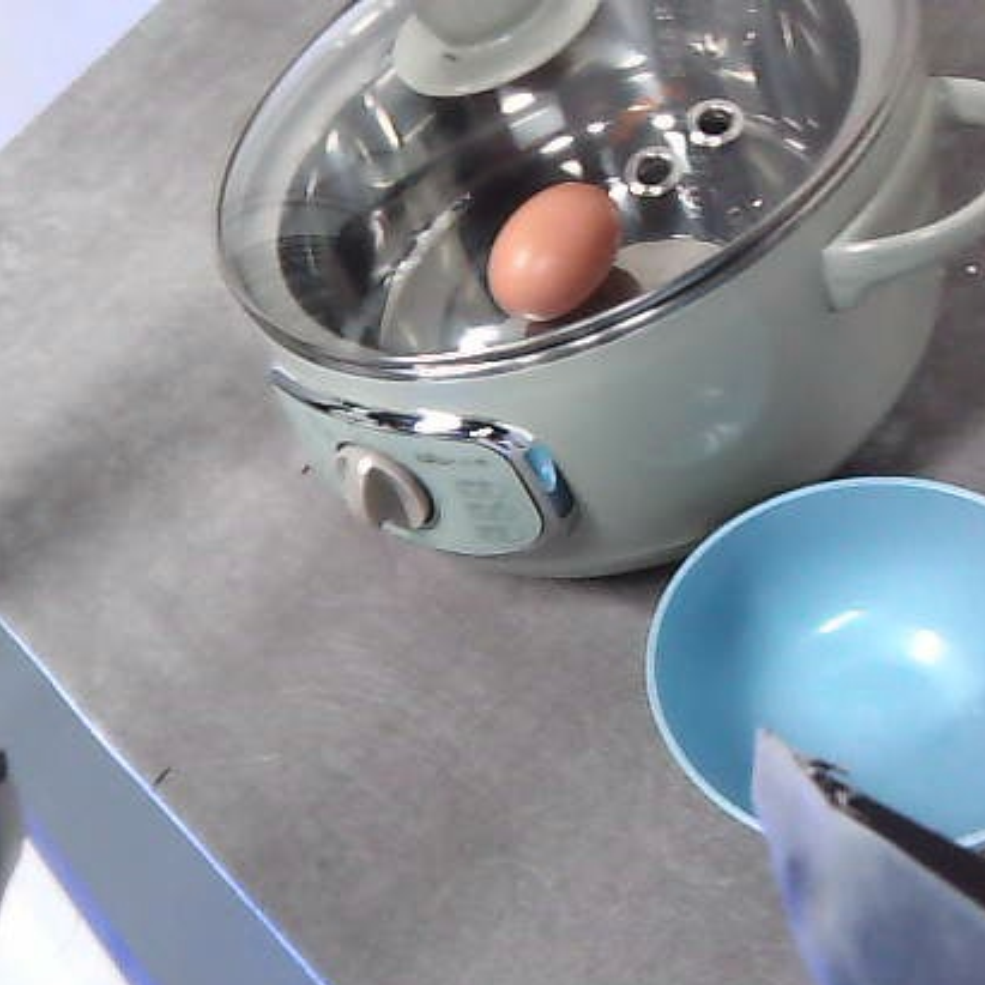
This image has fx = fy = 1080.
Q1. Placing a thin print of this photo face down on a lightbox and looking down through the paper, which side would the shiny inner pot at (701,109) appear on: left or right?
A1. left

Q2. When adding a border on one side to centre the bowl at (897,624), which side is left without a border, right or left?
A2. left

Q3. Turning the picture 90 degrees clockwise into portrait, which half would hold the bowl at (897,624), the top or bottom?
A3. bottom

